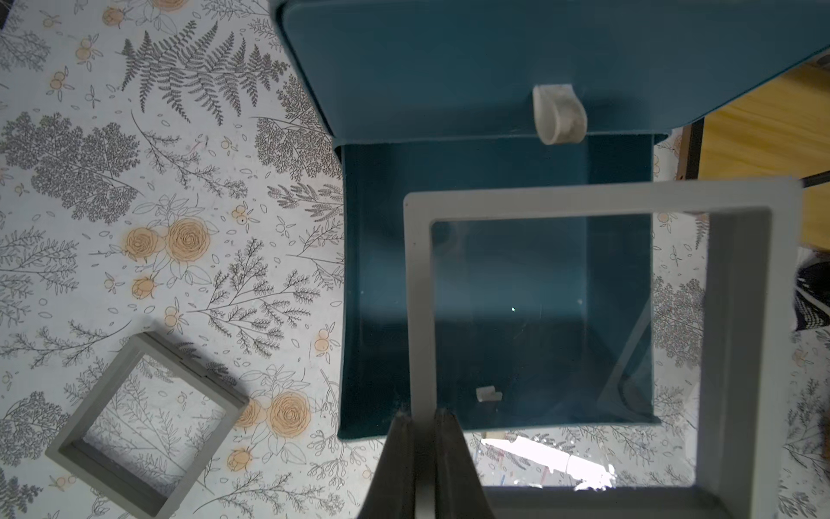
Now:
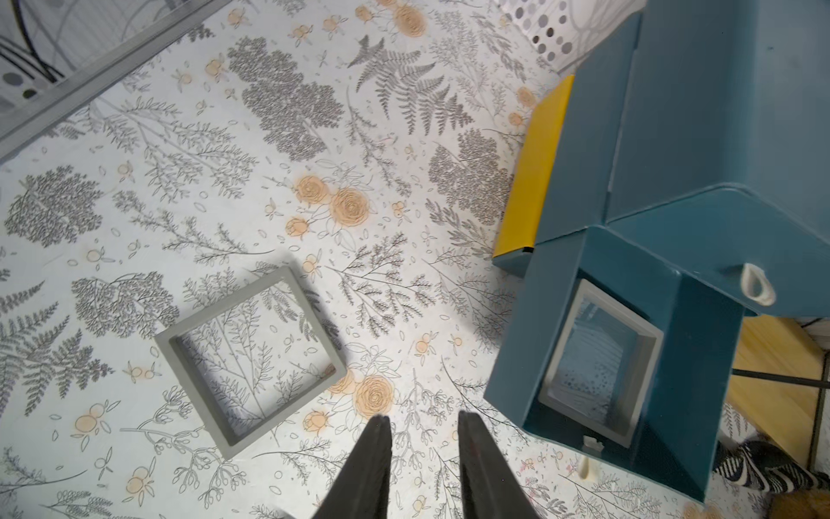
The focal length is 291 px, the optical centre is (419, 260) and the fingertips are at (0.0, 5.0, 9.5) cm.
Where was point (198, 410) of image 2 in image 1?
[112, 499]
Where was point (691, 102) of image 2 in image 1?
out of view
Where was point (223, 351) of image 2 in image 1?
[126, 433]
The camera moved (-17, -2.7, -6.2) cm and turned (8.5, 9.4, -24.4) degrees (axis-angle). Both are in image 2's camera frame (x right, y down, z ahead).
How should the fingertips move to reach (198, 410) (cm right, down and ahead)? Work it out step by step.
In image 1: (112, 499)
Lens distortion: small
With the camera's turn undone = (112, 499) rotated by (-8.5, -9.4, 24.4) degrees = (-192, 428)
Parallax in x = -192 − 198 = -390 px
Pixels from centre = -192 − 419 = -611 px
Depth = (focal length × move right − pixels from centre × move ahead) / parallax = (291 × (-17) − (-611) × (-6.2)) / (-390) = (-4947 − 3788.2) / (-390) = -8735.2 / (-390) = 22.4 cm
Right of the camera ≈ -17.1 cm
Down from the camera ≈ 10.8 cm
Offset = (right, down, depth) − fingertips = (-17.1, 10.8, 22.4) − (0.0, 5.0, 9.5) = (-17.1, 5.8, 12.9) cm
Between the fingers? no
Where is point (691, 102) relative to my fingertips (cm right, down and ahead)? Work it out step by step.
In image 1: out of view, so can't triangulate
Depth by eye ≈ 17.2 cm
Right of the camera ≈ 16.1 cm
Down from the camera ≈ -8.8 cm
Offset = (right, down, depth) − fingertips = (16.1, -8.8, 17.2) − (0.0, 5.0, 9.5) = (16.1, -13.8, 7.7) cm
Between the fingers? no
